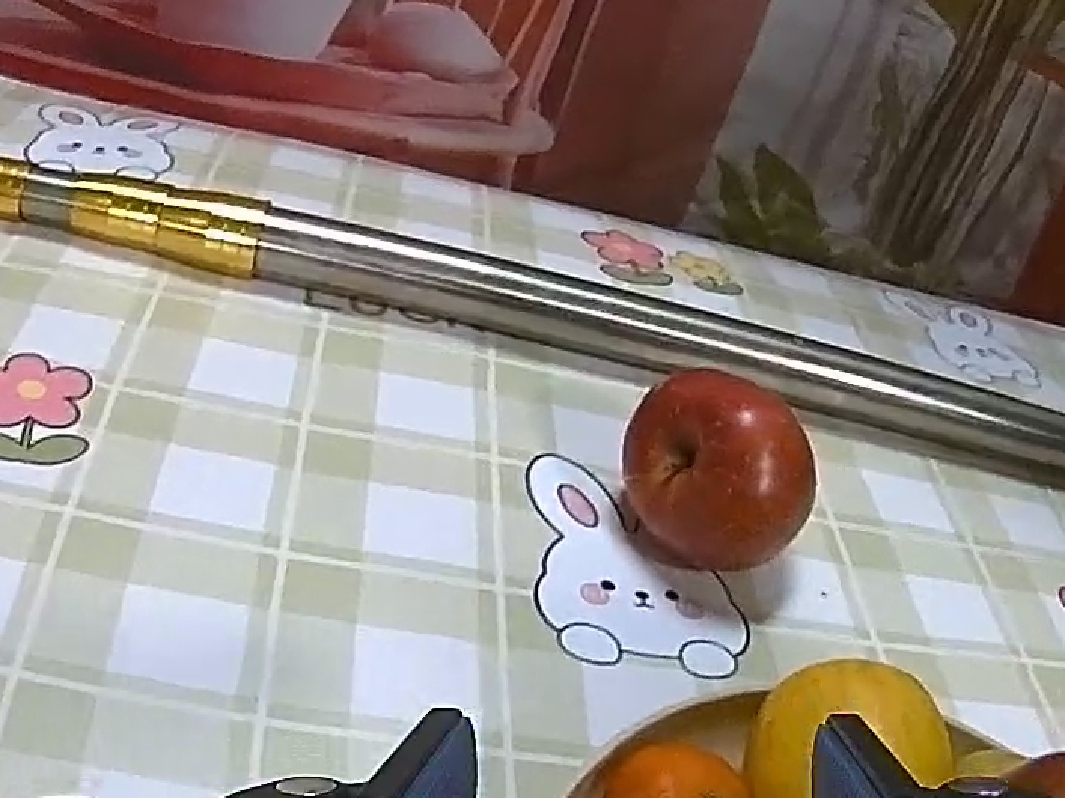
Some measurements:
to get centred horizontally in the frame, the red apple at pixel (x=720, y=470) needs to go left.
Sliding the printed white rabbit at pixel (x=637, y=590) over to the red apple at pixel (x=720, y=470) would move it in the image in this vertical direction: up.
